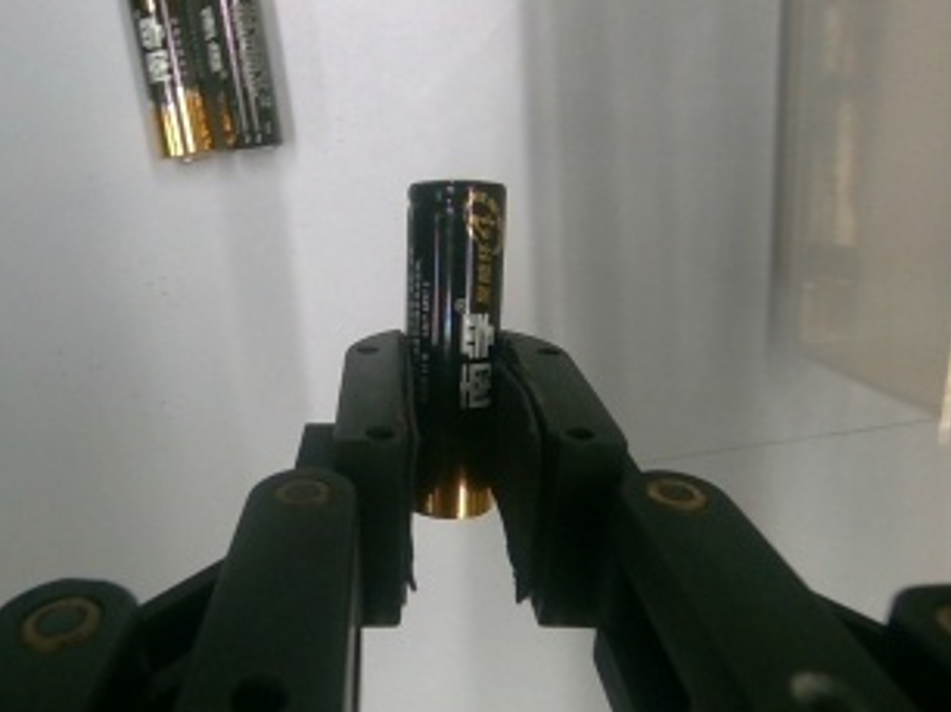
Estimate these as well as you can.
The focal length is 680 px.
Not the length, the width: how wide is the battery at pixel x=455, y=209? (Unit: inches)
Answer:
About 0.5 inches
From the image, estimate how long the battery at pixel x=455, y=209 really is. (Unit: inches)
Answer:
About 1.9 inches
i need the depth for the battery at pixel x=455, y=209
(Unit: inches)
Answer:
About 3.5 inches
